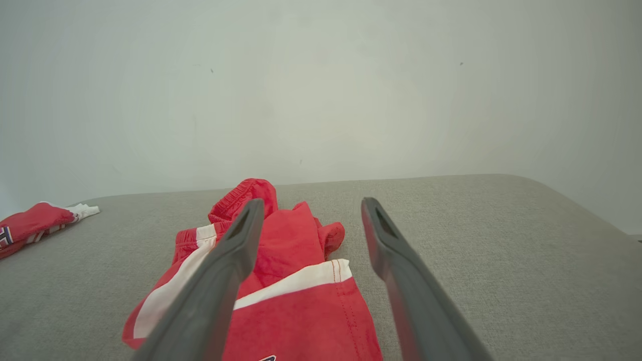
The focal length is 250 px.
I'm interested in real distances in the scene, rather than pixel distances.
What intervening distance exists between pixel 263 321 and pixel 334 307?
56 mm

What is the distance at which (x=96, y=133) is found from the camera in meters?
0.69

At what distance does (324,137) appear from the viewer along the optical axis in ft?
2.04

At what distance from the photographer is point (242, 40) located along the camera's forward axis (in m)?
0.56

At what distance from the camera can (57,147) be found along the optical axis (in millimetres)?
729

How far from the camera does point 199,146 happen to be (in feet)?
2.20

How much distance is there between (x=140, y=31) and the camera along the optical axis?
574 millimetres

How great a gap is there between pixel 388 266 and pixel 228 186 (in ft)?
2.27

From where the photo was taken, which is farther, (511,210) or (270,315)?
(511,210)

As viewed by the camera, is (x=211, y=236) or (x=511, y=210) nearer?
(x=211, y=236)

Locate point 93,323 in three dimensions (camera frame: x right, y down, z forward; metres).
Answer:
(-0.230, 0.147, 0.238)

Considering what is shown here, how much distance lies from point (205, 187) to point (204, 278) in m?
0.71

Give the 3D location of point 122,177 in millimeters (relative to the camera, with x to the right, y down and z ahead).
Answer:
(-601, -5, 741)

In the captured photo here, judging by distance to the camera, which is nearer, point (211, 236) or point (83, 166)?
point (211, 236)

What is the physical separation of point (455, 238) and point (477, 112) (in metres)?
0.39

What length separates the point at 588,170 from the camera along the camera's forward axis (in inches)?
22.54

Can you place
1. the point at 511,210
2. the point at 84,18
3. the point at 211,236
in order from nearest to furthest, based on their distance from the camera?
the point at 211,236 → the point at 511,210 → the point at 84,18

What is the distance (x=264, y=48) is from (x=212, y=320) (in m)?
0.60

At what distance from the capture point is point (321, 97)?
584 millimetres

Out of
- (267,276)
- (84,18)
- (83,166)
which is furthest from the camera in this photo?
(83,166)

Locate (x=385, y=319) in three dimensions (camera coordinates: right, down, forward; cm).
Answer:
(5.8, 12.4, 21.7)

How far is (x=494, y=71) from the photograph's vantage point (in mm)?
521

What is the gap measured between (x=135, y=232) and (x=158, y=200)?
0.13 metres
